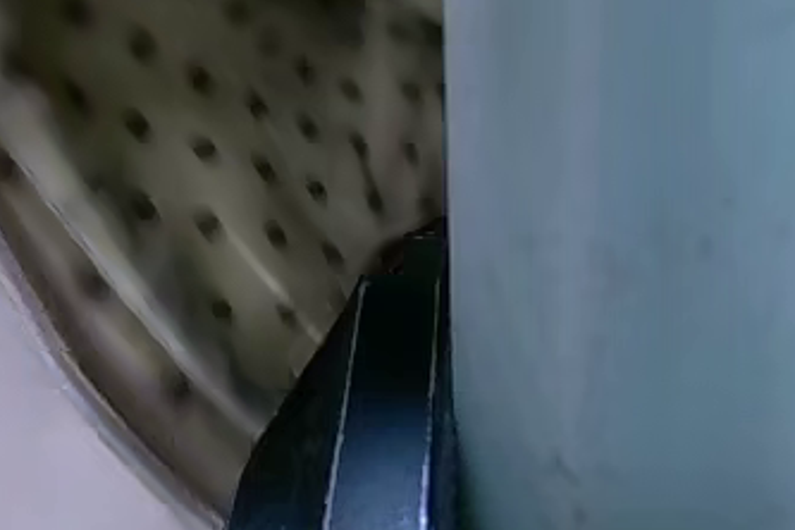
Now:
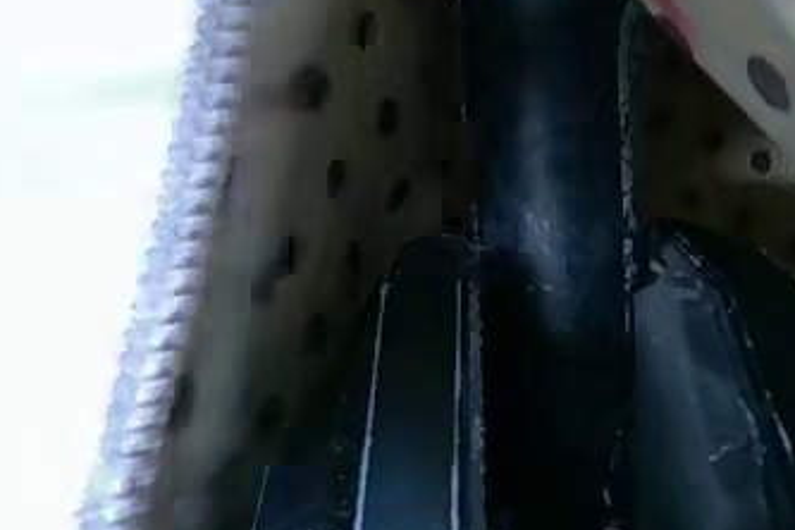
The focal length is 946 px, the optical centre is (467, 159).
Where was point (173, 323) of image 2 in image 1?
moved
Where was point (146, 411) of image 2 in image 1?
moved
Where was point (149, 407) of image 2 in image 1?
moved
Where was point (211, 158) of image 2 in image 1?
moved
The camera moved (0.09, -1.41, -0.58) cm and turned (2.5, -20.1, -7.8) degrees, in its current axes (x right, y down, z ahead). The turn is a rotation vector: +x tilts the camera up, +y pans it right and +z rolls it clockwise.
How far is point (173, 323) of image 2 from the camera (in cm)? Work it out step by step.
Same point in image 1: it moved, so can't triangulate
Depth by eye: about 5.6 cm
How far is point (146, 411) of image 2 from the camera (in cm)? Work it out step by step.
Same point in image 1: it moved, so can't triangulate
Depth by eye: about 5.6 cm
